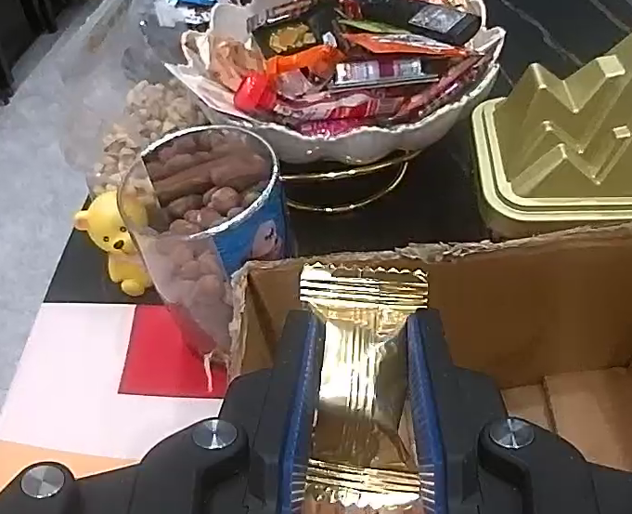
Depth-wise, the cardboard box @ column 563, row 368 or the point at column 394, row 24: which comes first? Answer in a sentence.
Answer: The nearer one is the cardboard box @ column 563, row 368.
Guess how far the point at column 79, row 195 is from the lens. Tell me briefly.
Answer: Approximately 119.0cm.
please estimate depth for the gold wafer packet @ column 364, row 377
Answer in a sentence.
Answer: The gold wafer packet @ column 364, row 377 sits about 11.8cm away.
Depth to the point at column 5, row 158, please. Answer in a sentence.
Answer: That's 133.0cm.
whats closer to the camera the point at column 58, row 191 or the point at column 338, row 74
Answer in a sentence.
Answer: That's the point at column 338, row 74.
How far from the gold wafer packet @ column 364, row 377 is the cardboard box @ column 563, row 368? Tell me briefly.
Answer: Looks like 26.4cm.
Give the depth of the point at column 25, row 112 relative to the camera. Answer in a sentence.
Answer: The depth is 146.7cm.
For this image, determine the depth of the point at column 16, row 142. Answer in a sentence.
Answer: I'd say 137.6cm.
